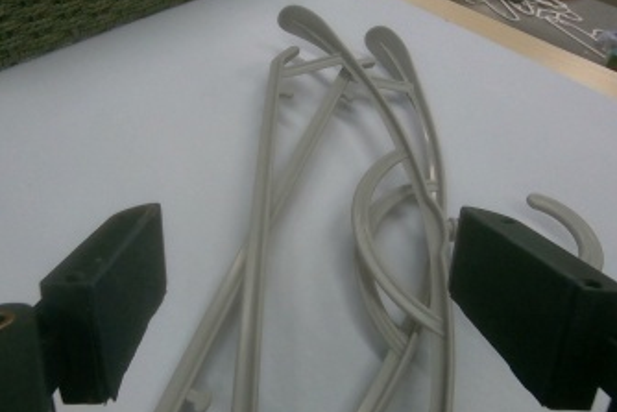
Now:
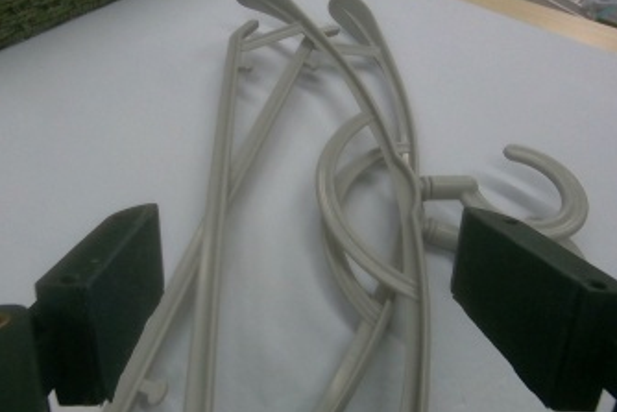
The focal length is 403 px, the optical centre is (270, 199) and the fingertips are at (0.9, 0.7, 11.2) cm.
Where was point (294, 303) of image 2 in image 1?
[327, 327]
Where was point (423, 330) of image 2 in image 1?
[447, 365]
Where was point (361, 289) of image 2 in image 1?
[389, 319]
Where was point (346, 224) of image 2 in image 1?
[376, 253]
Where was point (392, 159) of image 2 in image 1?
[422, 196]
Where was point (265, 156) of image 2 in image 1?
[303, 181]
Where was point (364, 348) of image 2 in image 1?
[392, 376]
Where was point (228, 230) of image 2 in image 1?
[270, 248]
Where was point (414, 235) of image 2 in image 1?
[442, 273]
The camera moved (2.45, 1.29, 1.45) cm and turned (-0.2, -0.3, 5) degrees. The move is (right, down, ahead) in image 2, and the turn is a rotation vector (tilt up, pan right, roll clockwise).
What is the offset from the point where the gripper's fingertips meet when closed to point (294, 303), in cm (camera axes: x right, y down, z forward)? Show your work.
In image 1: (327, 327)
Lens distortion: small
Without the rotation = (327, 327) rotated by (0.2, 0.3, -5) degrees = (340, 320)
Disparity in x = 340 - 294 = 46 px
Pixels from centre = 340 - 270 = 70 px
Depth = (focal length * move right - pixels from centre * move ahead) / disparity = (403 * 2.45 - 70 * 1.45) / 46 = (987.35 - 101.5) / 46 = 885.85 / 46 = 19.3 cm
Right of the camera = (x - centre x) * depth / focal length = (294 - 270) * 19.3 / 403 = 1.1 cm
Down from the camera = (y - centre y) * depth / focal length = (303 - 199) * 19.3 / 403 = 5.0 cm
Offset = (right, down, depth) - fingertips = (1.1, 5.0, 19.3) - (0.9, 0.7, 11.2) = (0.2, 4.3, 8.1) cm
Is that point where the fingertips would close? no
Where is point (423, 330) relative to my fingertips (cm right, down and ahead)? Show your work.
In image 1: (447, 365)
Lens distortion: small
Without the rotation = (447, 365) rotated by (0.2, 0.3, -5) degrees = (463, 348)
Disparity in x = 463 - 423 = 40 px
Pixels from centre = 463 - 270 = 193 px
Depth = (focal length * move right - pixels from centre * move ahead) / disparity = (403 * 2.45 - 193 * 1.45) / 40 = (987.35 - 279.85) / 40 = 707.5 / 40 = 17.7 cm
Right of the camera = (x - centre x) * depth / focal length = (423 - 270) * 17.7 / 403 = 6.7 cm
Down from the camera = (y - centre y) * depth / focal length = (330 - 199) * 17.7 / 403 = 5.8 cm
Offset = (right, down, depth) - fingertips = (6.7, 5.8, 17.7) - (0.9, 0.7, 11.2) = (5.8, 5.1, 6.5) cm
Is that point where the fingertips would close? no
